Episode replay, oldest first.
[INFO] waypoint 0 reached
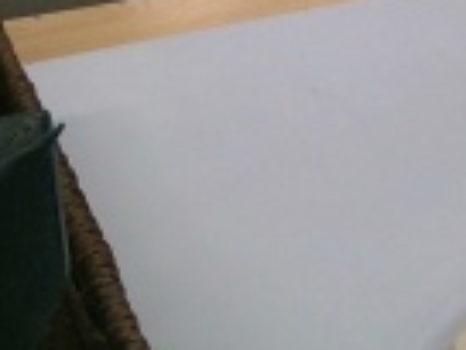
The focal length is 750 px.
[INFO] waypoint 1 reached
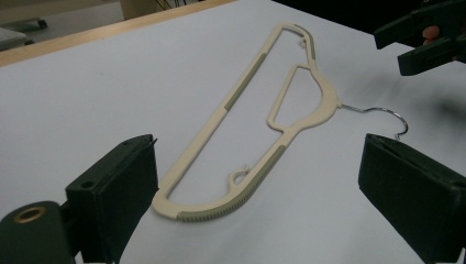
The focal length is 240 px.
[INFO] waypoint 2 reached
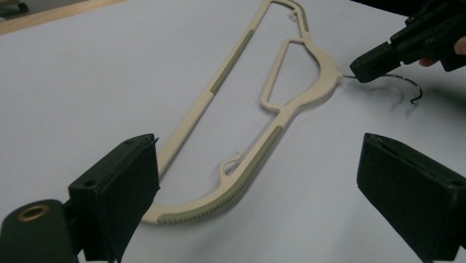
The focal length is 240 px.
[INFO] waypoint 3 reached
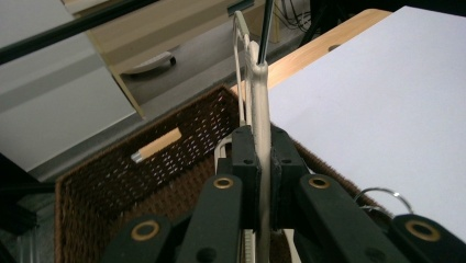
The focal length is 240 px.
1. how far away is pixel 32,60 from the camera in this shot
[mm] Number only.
1057
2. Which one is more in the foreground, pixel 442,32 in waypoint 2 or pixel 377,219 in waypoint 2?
pixel 377,219 in waypoint 2
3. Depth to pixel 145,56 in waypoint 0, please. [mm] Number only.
486
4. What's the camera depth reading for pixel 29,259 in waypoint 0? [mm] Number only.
89
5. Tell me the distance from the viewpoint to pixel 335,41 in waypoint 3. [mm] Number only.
635
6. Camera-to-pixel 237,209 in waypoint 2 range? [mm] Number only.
164
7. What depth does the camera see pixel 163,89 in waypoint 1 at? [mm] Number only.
296
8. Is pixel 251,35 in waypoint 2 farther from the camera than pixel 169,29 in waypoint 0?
No
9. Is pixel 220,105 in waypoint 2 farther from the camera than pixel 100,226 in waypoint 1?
Yes
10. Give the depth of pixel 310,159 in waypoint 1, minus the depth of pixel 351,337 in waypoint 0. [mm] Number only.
-86
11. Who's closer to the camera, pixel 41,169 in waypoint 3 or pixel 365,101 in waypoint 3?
pixel 365,101 in waypoint 3
